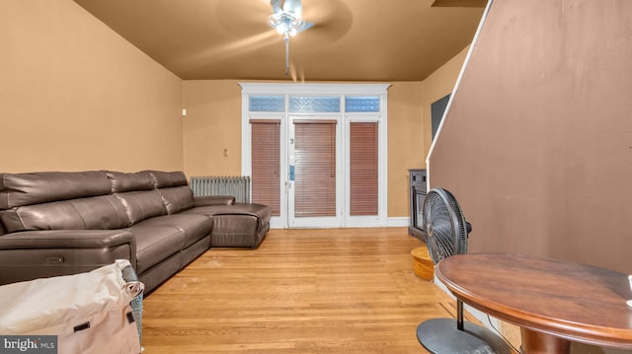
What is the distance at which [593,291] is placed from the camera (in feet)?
2.42

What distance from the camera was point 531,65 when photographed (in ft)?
4.60

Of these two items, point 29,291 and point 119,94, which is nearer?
point 29,291

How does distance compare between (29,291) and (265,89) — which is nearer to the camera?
(29,291)

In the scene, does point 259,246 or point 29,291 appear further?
point 259,246

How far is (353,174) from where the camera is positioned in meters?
4.96

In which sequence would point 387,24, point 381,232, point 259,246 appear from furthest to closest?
point 381,232 > point 259,246 > point 387,24

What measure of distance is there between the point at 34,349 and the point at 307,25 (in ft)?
10.3

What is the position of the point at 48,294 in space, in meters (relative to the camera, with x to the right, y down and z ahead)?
(-1.12, 0.49, 1.16)

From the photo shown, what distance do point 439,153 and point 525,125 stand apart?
81 centimetres

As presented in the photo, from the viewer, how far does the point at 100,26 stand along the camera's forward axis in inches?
116

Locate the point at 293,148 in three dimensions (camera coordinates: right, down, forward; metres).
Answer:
(-0.39, -0.50, 4.86)

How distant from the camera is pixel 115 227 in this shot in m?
2.49

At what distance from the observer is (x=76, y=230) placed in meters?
1.92

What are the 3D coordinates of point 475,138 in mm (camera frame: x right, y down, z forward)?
(1042, -252, 1808)

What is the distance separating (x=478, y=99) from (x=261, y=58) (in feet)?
9.94

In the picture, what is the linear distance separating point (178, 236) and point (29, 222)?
99 cm

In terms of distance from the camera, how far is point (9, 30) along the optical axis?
6.79ft

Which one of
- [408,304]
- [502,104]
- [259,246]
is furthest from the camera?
[259,246]

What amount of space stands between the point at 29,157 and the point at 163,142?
6.55ft

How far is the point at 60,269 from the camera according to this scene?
1700mm

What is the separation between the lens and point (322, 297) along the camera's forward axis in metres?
2.19

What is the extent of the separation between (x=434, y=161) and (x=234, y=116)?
3.62m
